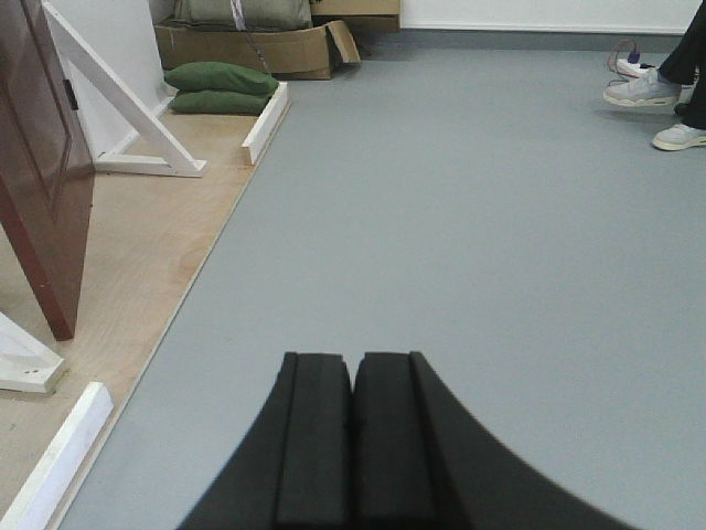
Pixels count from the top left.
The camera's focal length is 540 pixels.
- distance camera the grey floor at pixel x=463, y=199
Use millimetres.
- It's about 1847 mm away.
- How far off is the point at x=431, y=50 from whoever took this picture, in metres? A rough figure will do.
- 3.13 m or so.
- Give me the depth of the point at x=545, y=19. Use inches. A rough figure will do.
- The camera is 119 in from the point at x=545, y=19.
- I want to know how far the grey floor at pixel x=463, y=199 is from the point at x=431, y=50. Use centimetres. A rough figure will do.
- I'd say 160 cm.
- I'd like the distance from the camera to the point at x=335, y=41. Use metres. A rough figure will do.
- It's about 2.70 m away.
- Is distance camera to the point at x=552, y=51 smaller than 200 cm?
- Nope
